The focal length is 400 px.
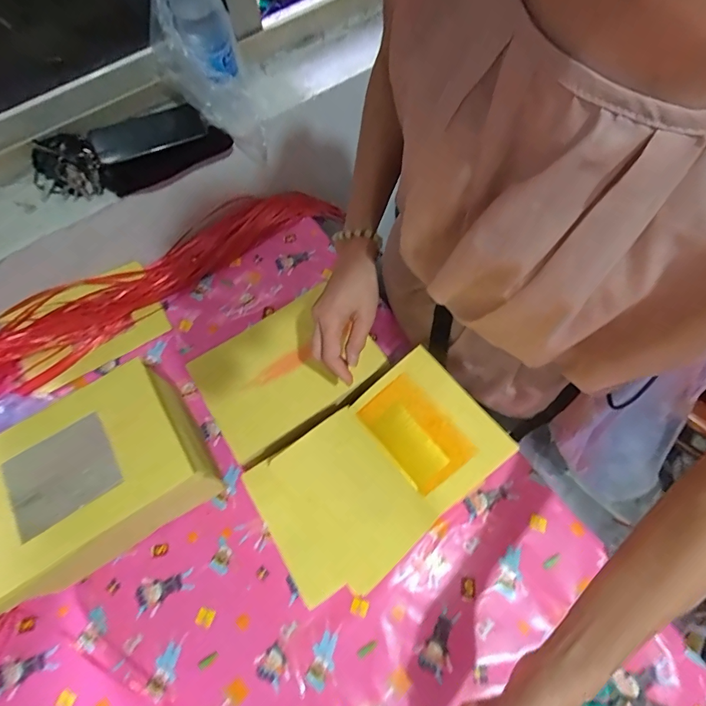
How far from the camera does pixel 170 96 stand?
0.635 meters

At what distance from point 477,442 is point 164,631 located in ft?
1.520

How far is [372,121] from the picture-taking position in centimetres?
42.8

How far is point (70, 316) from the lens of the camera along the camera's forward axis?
0.678 metres

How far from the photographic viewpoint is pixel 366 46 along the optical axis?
2.333 feet

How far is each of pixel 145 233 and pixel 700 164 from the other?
28.49 inches

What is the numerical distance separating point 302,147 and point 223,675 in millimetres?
818

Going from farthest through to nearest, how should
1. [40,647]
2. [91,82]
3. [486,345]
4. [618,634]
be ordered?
[91,82] > [40,647] > [486,345] > [618,634]

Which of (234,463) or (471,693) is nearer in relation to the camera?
(471,693)

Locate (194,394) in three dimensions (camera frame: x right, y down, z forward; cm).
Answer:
(-24.9, 6.5, 63.2)

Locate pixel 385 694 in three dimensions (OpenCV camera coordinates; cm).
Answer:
(3.8, 40.4, 47.6)

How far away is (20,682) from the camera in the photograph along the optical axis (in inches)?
19.52

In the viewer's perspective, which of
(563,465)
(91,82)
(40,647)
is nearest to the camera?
(40,647)

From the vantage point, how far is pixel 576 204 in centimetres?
19.9

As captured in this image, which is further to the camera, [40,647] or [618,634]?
[40,647]

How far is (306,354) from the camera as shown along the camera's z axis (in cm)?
55.5

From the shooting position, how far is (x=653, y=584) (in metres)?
0.321

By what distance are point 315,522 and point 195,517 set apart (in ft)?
0.757

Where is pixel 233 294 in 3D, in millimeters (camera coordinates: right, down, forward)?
(-206, -100, 691)

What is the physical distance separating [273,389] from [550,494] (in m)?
0.402

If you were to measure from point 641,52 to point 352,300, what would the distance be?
1.013ft

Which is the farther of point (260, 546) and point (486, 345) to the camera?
point (260, 546)

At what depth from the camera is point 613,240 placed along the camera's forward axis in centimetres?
20.0
